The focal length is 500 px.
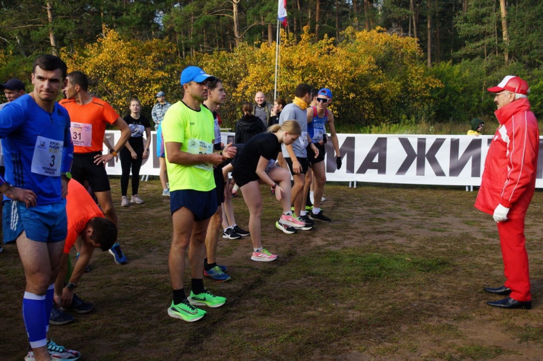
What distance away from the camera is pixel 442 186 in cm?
1242

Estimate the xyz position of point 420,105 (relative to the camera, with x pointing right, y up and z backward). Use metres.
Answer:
(8.32, 4.23, -28.09)

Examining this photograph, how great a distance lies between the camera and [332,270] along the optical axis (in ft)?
18.9

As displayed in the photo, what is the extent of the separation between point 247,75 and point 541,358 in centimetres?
2341

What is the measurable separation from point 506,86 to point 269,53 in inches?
798

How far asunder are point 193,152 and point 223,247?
284cm

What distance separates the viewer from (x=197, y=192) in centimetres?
424

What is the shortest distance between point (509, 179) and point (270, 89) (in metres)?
18.3

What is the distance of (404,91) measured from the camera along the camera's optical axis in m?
28.1

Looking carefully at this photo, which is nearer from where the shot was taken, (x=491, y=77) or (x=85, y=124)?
(x=85, y=124)

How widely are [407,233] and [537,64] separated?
1444 inches

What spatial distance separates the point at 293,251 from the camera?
262 inches

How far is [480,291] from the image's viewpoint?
505cm

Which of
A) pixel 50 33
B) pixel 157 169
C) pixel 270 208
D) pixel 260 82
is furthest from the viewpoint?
pixel 50 33

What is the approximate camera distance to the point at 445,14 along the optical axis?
50219 millimetres

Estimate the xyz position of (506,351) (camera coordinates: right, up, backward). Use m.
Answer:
(1.75, -1.27, -3.74)

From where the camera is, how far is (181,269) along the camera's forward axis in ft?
14.1

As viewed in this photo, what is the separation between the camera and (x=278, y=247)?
22.5 feet

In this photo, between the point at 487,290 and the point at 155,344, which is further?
the point at 487,290

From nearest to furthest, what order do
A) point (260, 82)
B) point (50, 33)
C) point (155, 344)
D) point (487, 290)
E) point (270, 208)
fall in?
point (155, 344) < point (487, 290) < point (270, 208) < point (260, 82) < point (50, 33)

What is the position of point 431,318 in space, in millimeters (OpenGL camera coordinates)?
(1391, -1201, -4367)

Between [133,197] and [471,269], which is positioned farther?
[133,197]

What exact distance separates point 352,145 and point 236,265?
700 centimetres
